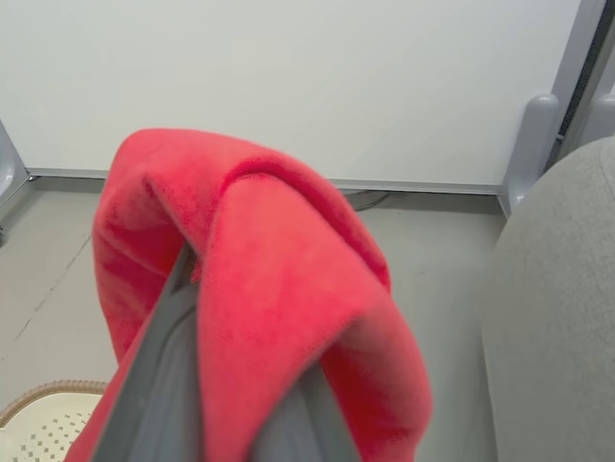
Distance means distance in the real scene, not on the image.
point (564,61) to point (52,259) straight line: 86.1 centimetres
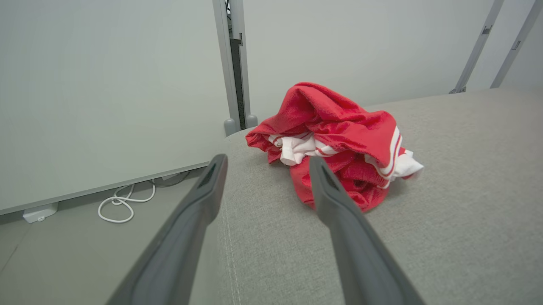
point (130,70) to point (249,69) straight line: 32.2 centimetres
